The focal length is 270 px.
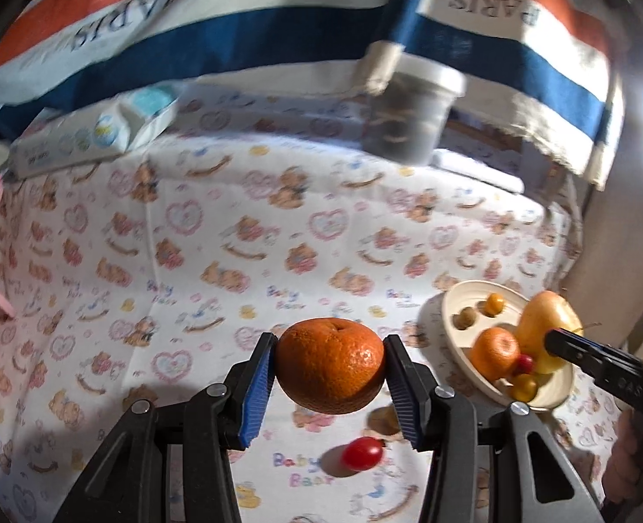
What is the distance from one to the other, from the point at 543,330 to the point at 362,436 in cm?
20.3

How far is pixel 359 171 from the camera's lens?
0.223m

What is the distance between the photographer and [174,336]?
8.13 inches

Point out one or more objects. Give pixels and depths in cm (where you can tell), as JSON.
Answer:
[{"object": "cherry tomato", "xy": [362, 453], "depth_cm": 13.1}, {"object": "grey lidded tub", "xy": [411, 110], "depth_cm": 20.9}, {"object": "striped towel", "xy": [285, 37]}, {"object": "wipes pack", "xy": [94, 135]}]

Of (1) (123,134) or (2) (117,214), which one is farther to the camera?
(2) (117,214)

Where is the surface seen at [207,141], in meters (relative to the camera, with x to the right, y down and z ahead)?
(-0.105, -0.110, 0.212)

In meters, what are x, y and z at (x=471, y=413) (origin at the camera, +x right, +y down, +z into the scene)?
(0.045, 0.045, 0.061)

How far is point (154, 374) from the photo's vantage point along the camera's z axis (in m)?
0.170

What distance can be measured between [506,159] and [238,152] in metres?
0.460

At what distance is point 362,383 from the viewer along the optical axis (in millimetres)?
93

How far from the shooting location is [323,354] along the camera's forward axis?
9.6 centimetres

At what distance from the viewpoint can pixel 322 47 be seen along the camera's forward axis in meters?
0.197

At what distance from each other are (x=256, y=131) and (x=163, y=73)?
12.9cm

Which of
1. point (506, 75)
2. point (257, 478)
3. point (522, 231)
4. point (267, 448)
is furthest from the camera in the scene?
point (522, 231)

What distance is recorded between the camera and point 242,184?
0.692 feet

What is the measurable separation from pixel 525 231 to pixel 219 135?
1.341 feet

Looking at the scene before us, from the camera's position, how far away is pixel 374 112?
22.7 centimetres

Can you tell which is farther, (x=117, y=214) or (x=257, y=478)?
(x=117, y=214)
